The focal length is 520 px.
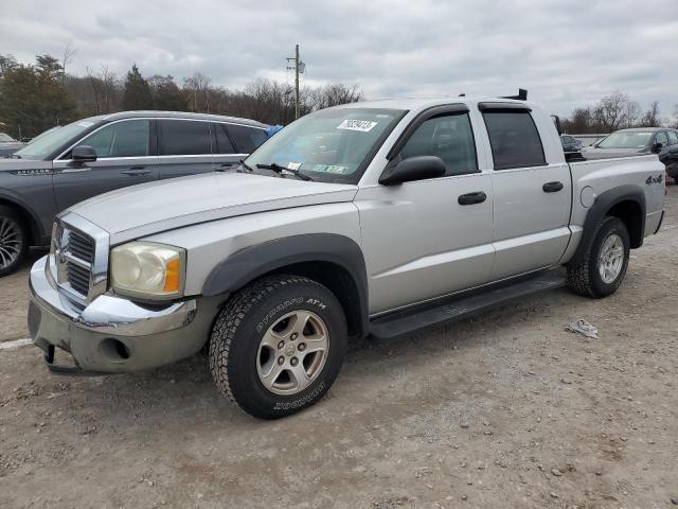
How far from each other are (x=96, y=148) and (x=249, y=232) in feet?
14.4

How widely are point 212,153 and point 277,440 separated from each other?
16.4 ft

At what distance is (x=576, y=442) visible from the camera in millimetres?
2682

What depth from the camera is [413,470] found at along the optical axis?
2.46 m

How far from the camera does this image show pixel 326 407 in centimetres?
300

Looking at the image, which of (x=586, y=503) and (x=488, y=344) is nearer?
(x=586, y=503)

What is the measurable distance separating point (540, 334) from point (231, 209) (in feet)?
9.09

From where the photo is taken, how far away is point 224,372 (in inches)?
101

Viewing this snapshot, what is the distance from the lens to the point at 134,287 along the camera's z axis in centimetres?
243

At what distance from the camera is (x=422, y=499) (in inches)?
89.0

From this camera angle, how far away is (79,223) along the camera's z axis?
110 inches

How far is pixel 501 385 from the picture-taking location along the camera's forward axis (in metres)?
3.29

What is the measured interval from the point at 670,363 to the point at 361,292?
2329mm

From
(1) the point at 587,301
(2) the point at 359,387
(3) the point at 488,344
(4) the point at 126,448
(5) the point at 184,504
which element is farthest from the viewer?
(1) the point at 587,301

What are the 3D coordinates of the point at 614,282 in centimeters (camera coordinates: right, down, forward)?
(269, 27, 504)

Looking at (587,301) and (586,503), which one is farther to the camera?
(587,301)

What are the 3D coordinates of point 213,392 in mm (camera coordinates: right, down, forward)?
(-772, 850, 3176)

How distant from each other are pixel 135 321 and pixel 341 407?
1280 millimetres

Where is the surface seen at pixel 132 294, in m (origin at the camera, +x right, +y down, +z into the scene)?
(-0.97, 0.19, 2.43)

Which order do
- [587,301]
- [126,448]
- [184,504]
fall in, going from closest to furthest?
[184,504]
[126,448]
[587,301]

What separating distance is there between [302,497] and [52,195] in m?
4.90

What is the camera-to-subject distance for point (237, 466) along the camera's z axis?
97.8 inches

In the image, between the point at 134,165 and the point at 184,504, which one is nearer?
the point at 184,504
